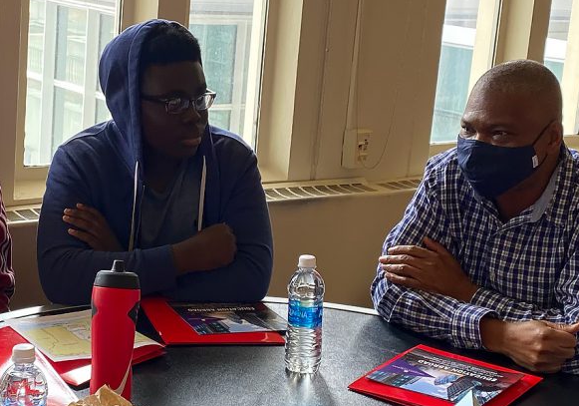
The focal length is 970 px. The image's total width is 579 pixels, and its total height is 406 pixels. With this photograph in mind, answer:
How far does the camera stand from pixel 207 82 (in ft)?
10.6

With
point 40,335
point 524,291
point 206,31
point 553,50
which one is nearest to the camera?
point 40,335

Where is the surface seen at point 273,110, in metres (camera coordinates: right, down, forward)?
(-0.05, -0.31, 3.28)

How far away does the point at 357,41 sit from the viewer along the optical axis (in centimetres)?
325

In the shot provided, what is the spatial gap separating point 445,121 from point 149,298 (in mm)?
2055

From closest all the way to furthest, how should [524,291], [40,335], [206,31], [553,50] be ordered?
[40,335]
[524,291]
[206,31]
[553,50]

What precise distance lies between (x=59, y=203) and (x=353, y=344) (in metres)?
0.73

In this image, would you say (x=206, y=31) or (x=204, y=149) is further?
(x=206, y=31)

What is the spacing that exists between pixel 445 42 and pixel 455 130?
35 cm

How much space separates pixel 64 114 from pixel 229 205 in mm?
881

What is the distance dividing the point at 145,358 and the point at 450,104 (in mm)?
2386

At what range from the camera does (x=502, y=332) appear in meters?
1.88

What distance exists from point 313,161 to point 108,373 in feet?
6.43

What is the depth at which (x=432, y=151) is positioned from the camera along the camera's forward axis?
3751mm

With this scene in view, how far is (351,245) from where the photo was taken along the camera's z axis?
3358mm

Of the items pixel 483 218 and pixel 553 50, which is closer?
pixel 483 218

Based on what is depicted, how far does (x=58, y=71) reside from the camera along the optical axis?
2.87 metres

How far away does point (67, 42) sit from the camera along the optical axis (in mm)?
2861

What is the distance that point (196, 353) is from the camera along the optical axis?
175 centimetres

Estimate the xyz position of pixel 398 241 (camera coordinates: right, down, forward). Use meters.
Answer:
(0.25, 0.09, 2.25)

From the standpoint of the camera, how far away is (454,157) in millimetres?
2273

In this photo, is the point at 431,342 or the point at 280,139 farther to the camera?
the point at 280,139

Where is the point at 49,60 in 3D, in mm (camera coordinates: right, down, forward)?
(-716, -425, 2845)
